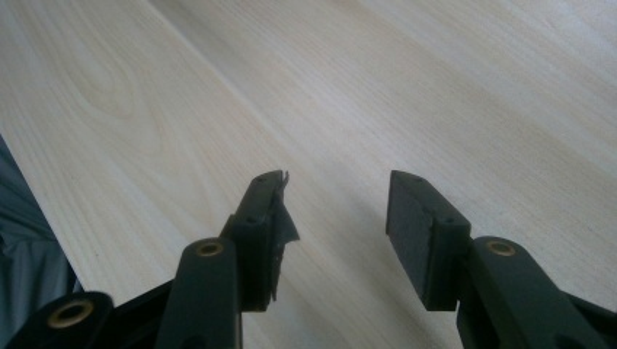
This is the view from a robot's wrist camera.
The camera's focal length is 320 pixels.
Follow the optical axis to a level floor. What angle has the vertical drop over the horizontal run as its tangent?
71 degrees
